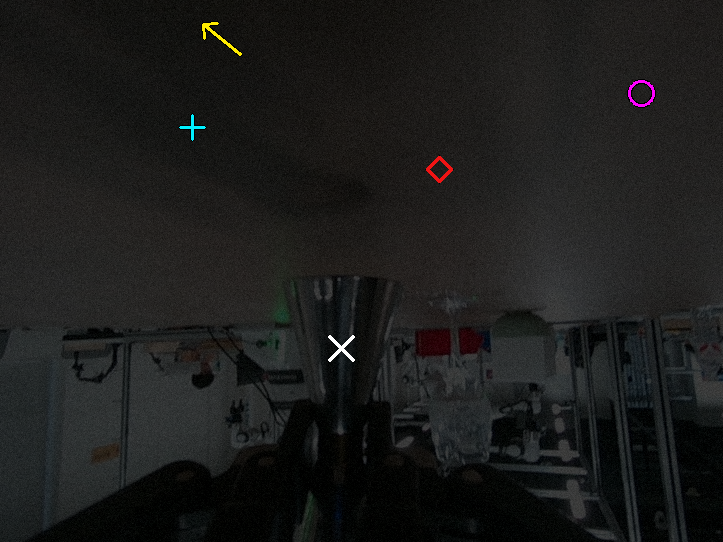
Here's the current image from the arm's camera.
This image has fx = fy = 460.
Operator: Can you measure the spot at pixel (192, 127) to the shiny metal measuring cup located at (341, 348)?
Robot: 0.073 m
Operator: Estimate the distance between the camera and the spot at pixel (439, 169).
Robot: 0.128 m
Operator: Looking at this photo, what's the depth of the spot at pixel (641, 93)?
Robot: 0.089 m
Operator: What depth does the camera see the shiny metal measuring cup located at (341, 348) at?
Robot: 0.137 m
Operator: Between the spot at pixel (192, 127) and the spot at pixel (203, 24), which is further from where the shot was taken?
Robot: the spot at pixel (192, 127)
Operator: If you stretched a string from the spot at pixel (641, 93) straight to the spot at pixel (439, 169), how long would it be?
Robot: 0.052 m
